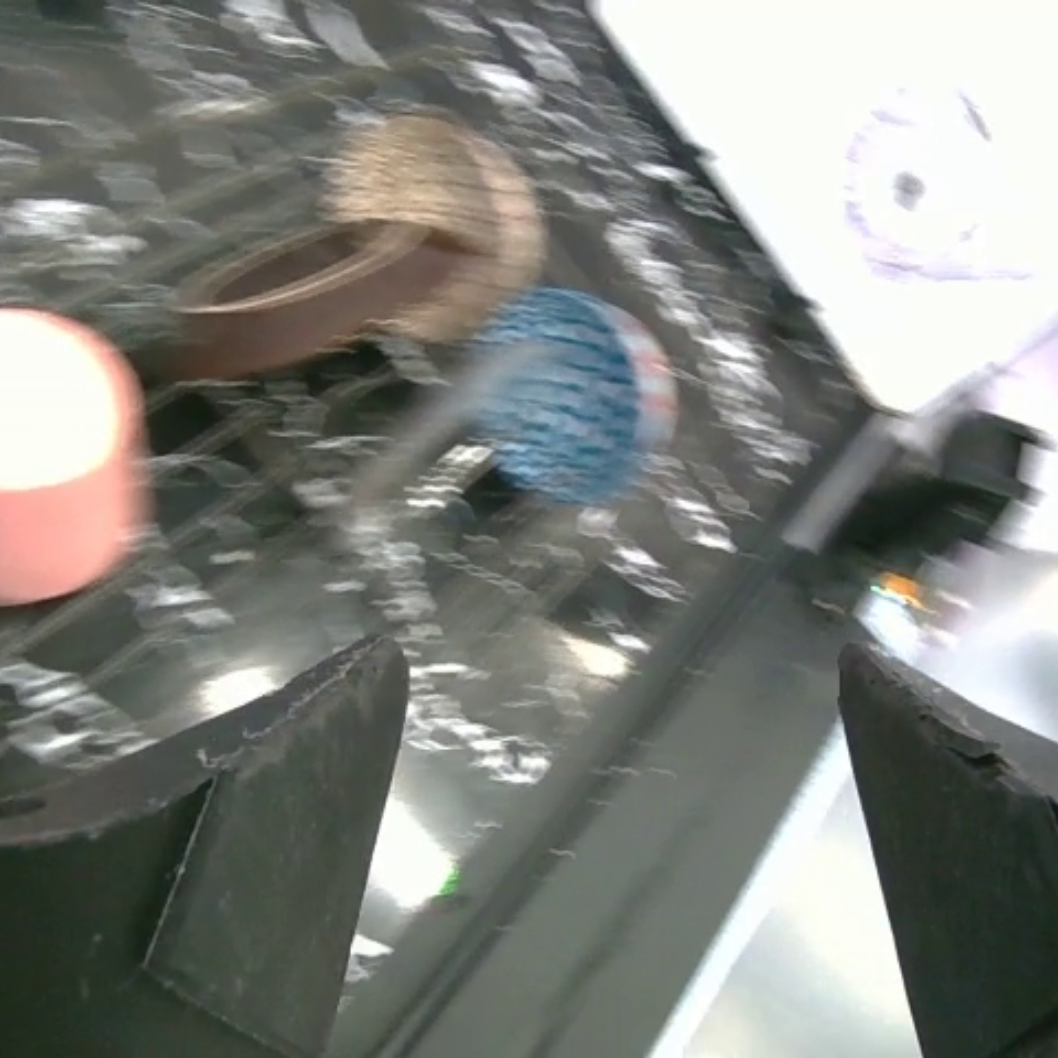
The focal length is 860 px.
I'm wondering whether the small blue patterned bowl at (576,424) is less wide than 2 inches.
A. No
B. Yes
A.
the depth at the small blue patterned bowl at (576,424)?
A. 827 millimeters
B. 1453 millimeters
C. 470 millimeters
C.
